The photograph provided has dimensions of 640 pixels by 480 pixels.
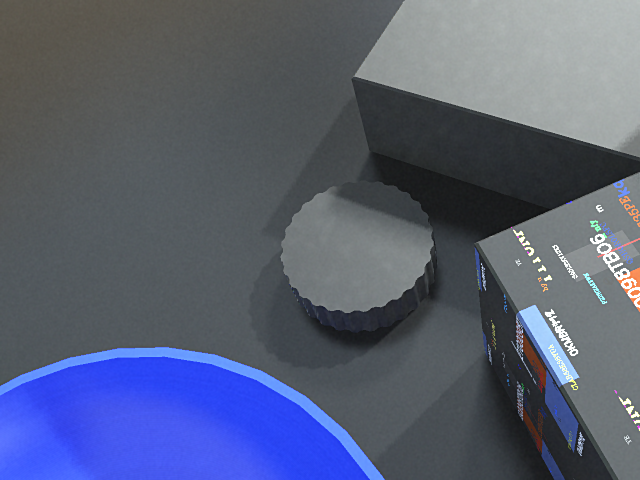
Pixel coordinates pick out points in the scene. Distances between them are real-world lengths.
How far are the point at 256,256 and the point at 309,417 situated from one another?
0.314 feet

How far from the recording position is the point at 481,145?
0.285 m

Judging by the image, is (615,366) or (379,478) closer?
(615,366)

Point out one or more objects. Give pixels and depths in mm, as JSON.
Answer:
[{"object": "cap", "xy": [360, 256], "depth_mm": 285}]

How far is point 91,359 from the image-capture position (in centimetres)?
25.2

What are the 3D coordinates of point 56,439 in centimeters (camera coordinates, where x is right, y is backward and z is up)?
(-8.3, -26.1, -6.3)

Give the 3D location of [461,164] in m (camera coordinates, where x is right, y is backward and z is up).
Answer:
(0.051, -0.301, 0.027)

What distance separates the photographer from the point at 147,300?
31.1 cm

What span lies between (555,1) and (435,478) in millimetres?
168

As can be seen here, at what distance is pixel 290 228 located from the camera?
297 mm

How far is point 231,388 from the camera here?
0.244m

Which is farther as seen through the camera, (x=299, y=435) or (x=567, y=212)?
(x=299, y=435)

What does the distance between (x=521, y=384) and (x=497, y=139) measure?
86 millimetres

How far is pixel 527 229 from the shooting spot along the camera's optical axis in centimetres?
21.4

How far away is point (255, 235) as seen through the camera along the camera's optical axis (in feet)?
1.040

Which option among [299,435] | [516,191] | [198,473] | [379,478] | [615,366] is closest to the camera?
[615,366]

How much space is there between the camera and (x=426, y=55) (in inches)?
11.42

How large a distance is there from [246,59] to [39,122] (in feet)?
0.321
